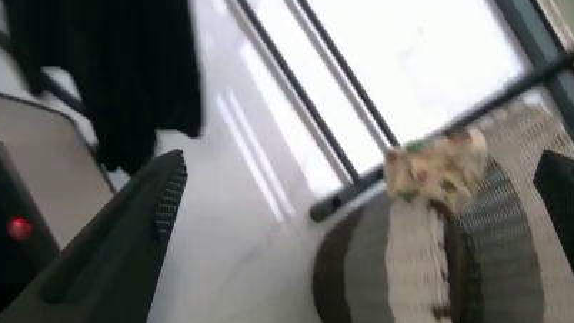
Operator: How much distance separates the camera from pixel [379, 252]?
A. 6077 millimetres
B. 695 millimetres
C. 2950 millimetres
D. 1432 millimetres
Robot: B
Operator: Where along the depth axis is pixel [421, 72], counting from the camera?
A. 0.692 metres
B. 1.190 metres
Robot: B
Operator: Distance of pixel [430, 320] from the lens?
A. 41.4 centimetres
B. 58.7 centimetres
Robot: B
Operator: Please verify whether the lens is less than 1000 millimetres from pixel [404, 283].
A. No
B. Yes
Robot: B
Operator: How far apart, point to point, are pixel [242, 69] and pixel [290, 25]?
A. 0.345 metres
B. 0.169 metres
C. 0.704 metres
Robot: B
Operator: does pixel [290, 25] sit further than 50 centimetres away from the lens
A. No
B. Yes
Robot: B
